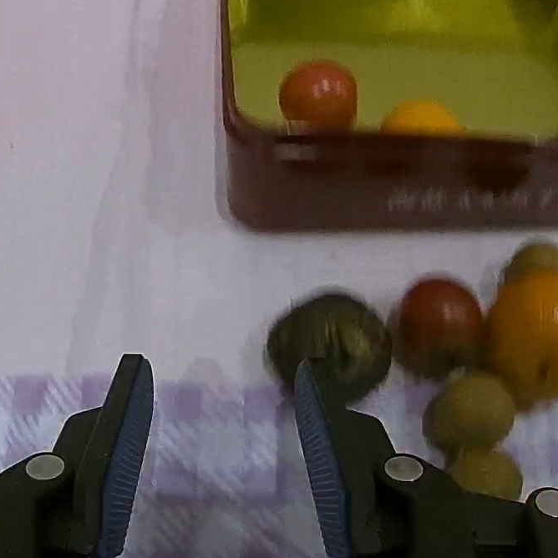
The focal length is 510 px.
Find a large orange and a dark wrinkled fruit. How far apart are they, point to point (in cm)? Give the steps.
Large orange: pixel (545, 325), depth ≈ 12.2 cm
Dark wrinkled fruit: pixel (336, 328), depth ≈ 13.9 cm
Offset across the image ≈ 5.9 cm
Depth offset = 13.9 − 12.2 = 1.7 cm
Straight-line distance = √(offset across the image² + depth offset²) = √(5.9² + 1.7²) = 6.1 cm
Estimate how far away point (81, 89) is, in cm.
22.6
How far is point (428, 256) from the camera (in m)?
0.173
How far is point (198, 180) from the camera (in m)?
0.195
